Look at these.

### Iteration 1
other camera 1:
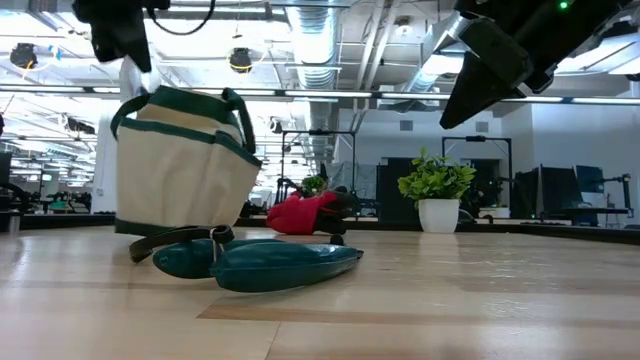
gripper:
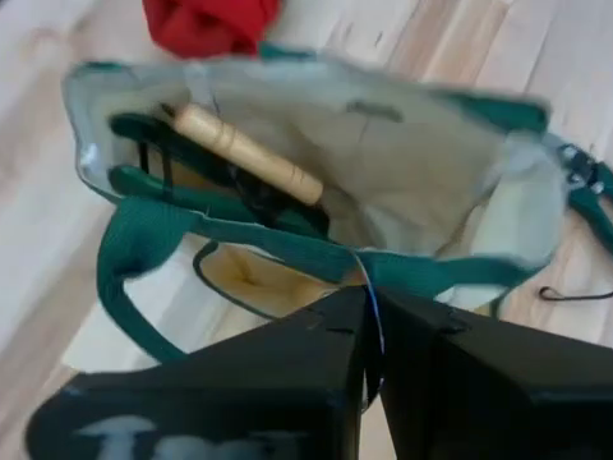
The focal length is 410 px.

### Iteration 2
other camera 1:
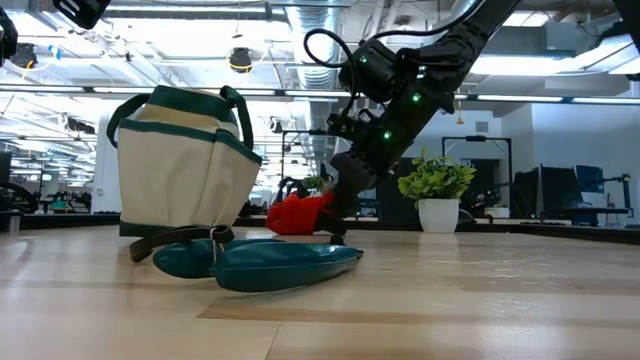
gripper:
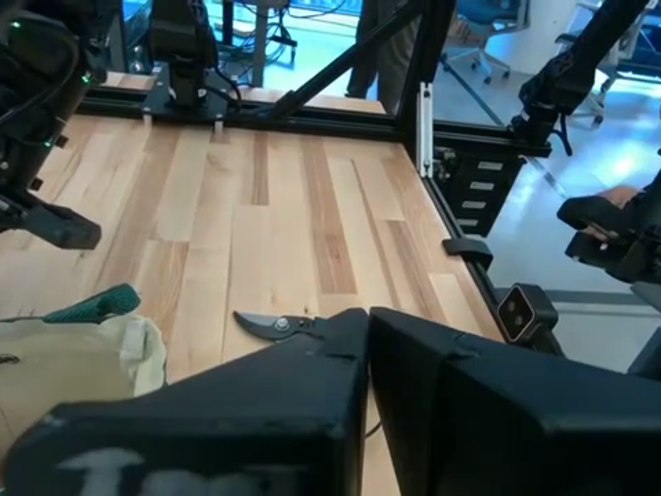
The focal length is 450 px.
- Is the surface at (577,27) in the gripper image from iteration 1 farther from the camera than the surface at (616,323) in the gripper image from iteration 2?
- No
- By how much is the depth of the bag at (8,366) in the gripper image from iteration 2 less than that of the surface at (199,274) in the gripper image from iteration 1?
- 6.8 centimetres
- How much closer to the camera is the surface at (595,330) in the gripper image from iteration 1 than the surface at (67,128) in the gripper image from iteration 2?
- 31.7 centimetres
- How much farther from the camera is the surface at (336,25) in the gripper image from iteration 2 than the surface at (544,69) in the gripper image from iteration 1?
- 322.8 centimetres
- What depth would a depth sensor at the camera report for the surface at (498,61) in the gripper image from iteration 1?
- Around 37.2 centimetres
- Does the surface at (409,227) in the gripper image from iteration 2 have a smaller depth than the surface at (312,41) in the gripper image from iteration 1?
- No
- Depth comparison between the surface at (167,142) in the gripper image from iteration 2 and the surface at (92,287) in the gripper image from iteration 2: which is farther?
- The surface at (167,142) in the gripper image from iteration 2
